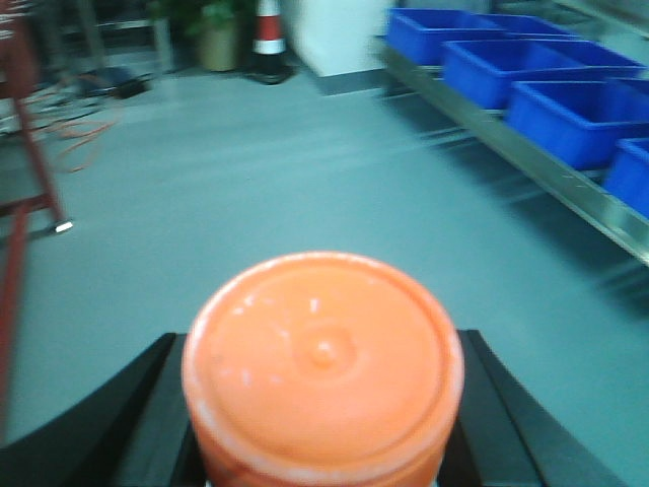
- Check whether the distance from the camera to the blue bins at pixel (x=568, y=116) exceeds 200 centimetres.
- No
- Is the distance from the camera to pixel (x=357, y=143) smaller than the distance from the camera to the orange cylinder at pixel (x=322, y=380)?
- No
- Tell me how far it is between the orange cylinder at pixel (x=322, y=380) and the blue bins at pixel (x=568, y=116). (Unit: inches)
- 66.4 inches
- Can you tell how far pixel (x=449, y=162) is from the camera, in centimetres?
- 227.3 centimetres
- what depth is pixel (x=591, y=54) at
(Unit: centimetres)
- 210.0 centimetres
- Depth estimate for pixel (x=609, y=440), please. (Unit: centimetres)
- 125.6 centimetres
